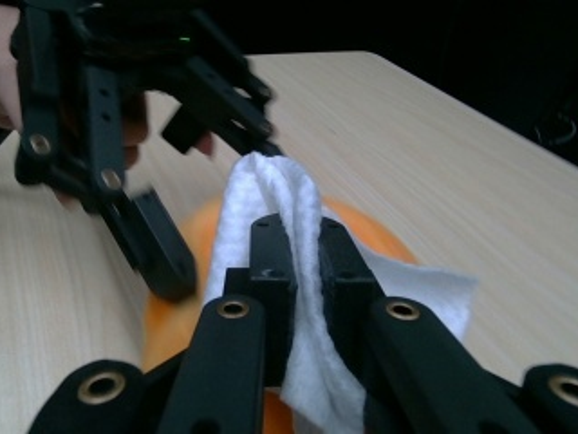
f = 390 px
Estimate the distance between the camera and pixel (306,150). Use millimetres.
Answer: approx. 401 mm
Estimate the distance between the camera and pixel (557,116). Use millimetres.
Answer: approx. 1689 mm
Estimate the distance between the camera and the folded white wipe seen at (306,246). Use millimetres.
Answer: approx. 94 mm
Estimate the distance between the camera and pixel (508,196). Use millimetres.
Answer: approx. 410 mm
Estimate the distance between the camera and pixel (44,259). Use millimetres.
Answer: approx. 238 mm
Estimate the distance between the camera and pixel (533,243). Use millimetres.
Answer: approx. 355 mm
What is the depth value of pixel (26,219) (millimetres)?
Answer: approx. 259 mm
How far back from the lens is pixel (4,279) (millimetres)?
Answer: approx. 221 mm
